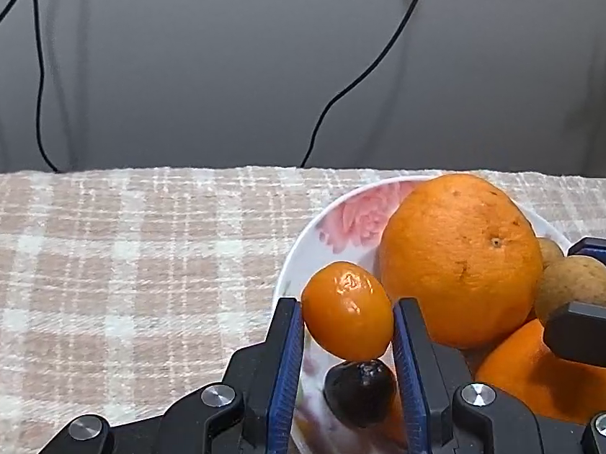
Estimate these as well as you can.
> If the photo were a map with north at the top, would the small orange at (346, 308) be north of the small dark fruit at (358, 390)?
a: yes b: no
a: yes
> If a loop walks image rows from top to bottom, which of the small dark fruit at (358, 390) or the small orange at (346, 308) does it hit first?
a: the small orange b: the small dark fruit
a: the small orange
